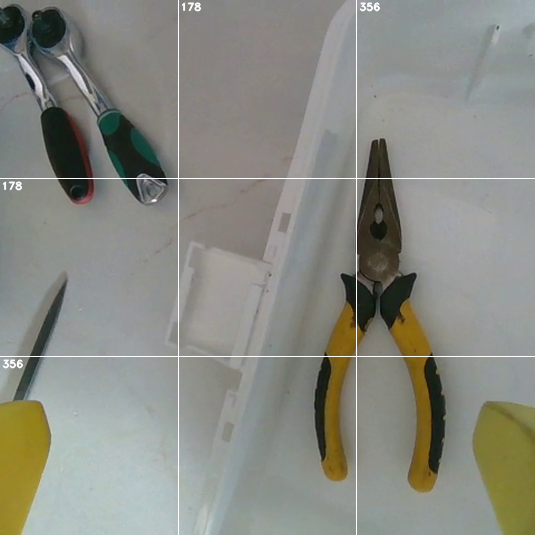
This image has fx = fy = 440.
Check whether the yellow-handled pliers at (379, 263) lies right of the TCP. Yes
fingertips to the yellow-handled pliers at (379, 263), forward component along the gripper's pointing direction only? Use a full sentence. Ignoring sideways offset, the yellow-handled pliers at (379, 263) are ahead of the fingertips along the approach axis by 11.9 cm.
